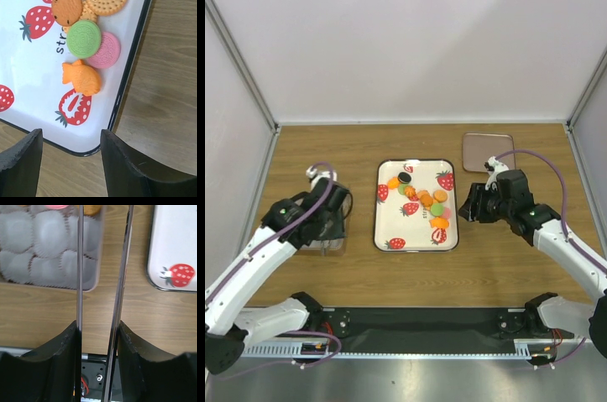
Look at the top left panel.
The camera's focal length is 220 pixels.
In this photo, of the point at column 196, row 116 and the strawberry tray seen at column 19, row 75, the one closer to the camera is the point at column 196, row 116.
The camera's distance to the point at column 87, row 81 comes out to 26 cm.
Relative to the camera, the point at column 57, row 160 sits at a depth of 31 cm.
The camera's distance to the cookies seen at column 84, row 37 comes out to 26 cm.
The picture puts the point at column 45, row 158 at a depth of 31 cm.
